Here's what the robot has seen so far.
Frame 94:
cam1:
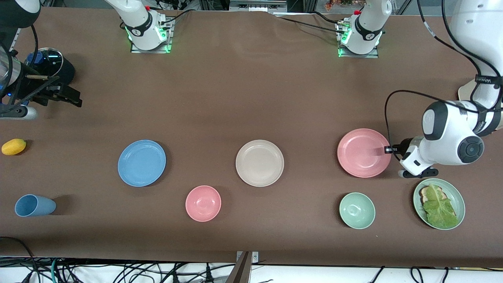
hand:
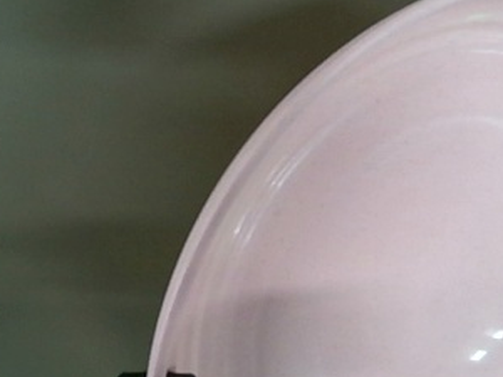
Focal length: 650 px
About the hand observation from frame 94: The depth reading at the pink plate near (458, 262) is 17 cm.
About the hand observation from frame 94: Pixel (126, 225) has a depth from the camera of 24 cm.
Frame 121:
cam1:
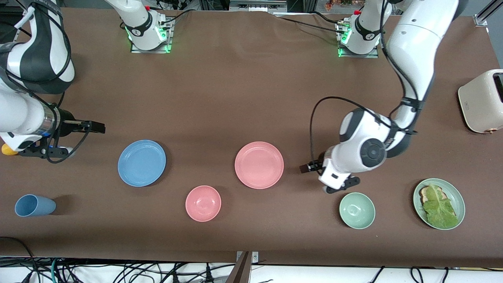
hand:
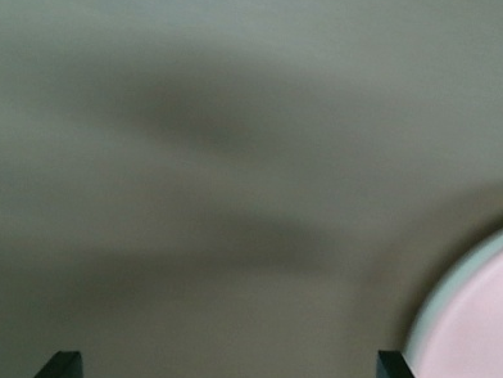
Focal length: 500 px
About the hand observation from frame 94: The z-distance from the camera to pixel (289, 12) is 22 cm.
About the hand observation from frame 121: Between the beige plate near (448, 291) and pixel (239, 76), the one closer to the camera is pixel (239, 76).
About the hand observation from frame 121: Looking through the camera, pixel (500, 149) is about 28 cm away.
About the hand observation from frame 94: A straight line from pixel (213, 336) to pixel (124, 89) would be 11 cm long.
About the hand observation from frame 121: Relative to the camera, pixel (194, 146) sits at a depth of 25 cm.
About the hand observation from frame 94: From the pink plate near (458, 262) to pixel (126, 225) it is 12 cm.
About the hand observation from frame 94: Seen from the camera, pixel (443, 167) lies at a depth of 16 cm.
